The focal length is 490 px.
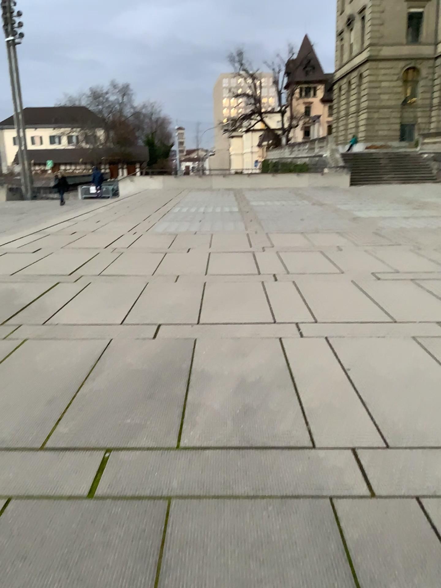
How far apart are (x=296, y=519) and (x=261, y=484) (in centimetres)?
27

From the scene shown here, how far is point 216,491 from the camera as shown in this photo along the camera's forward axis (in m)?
2.30

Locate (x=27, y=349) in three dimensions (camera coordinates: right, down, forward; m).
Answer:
(-1.59, 0.51, 4.04)

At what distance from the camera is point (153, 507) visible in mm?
2189

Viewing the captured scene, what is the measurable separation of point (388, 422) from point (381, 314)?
6.83 feet

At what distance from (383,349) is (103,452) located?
2451mm

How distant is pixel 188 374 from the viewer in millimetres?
3574

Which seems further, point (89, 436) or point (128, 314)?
point (128, 314)

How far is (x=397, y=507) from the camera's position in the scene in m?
2.18

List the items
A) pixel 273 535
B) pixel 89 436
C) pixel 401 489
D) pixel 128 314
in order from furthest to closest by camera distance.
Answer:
pixel 128 314 → pixel 89 436 → pixel 401 489 → pixel 273 535

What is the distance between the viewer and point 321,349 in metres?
4.04

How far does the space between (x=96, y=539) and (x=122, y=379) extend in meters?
1.54

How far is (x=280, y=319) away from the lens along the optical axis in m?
4.77

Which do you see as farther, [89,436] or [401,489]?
[89,436]

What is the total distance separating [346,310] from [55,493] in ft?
11.4

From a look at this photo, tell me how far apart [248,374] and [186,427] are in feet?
2.71

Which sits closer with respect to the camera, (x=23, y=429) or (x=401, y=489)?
(x=401, y=489)

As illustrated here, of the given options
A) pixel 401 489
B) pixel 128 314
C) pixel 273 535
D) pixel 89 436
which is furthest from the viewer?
pixel 128 314

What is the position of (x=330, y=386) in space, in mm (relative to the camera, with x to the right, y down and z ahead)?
(766, 678, 3359)

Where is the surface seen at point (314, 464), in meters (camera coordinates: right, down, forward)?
(0.49, 0.91, 2.50)

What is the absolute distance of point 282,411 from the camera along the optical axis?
3.03 m

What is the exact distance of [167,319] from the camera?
4.75 meters

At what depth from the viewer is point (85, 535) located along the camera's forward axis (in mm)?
2027
